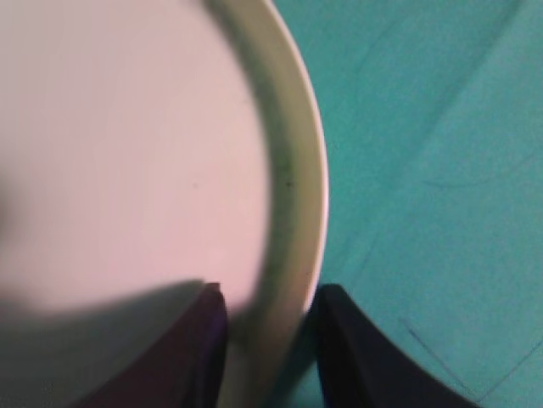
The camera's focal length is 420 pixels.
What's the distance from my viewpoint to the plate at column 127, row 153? 108mm
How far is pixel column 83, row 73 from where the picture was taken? 105mm
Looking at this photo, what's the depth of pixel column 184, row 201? 110mm
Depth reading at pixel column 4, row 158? 101mm
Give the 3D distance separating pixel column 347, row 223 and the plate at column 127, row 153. 69mm
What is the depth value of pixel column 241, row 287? 114mm
